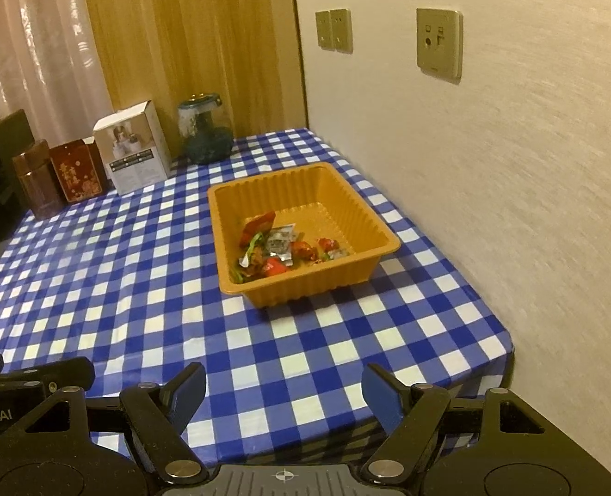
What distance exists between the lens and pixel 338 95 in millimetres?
702

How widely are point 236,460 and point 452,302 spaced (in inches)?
12.16

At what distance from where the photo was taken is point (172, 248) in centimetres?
54.8

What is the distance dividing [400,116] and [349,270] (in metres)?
0.265

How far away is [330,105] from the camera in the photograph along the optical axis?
2.480 feet

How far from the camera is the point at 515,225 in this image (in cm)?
32.4

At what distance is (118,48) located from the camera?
0.658 m

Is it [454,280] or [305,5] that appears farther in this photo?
[305,5]

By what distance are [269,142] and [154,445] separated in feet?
2.880

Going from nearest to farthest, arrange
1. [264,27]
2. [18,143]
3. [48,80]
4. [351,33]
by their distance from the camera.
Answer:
1. [351,33]
2. [264,27]
3. [18,143]
4. [48,80]

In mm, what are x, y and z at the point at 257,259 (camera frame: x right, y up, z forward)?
(-62, -15, 444)

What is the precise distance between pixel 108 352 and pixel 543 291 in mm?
519

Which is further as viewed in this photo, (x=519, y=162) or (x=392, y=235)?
(x=392, y=235)

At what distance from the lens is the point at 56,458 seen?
0.044 m

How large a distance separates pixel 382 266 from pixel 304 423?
0.243 metres

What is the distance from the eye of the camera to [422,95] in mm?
426

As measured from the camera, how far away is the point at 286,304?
42.5cm

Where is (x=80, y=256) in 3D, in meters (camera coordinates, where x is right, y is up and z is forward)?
(-0.428, -0.006, 0.563)

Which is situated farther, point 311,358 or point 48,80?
point 48,80

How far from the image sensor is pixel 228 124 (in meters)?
0.792

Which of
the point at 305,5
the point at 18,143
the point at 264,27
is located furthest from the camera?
the point at 18,143

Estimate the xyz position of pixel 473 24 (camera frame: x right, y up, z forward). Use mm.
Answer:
(184, 246, 284)

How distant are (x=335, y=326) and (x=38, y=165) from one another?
0.797 metres
